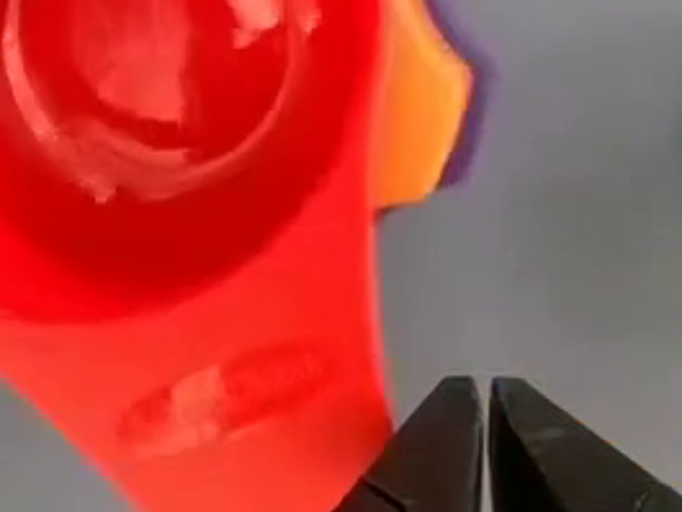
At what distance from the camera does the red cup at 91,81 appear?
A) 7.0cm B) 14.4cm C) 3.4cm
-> B) 14.4cm
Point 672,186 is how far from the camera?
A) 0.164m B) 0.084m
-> A) 0.164m
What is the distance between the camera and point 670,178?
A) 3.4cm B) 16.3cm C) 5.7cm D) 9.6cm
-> B) 16.3cm
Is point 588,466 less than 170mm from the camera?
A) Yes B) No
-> A) Yes
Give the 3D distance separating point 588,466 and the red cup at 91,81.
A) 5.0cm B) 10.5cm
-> B) 10.5cm
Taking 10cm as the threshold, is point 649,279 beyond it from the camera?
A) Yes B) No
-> A) Yes
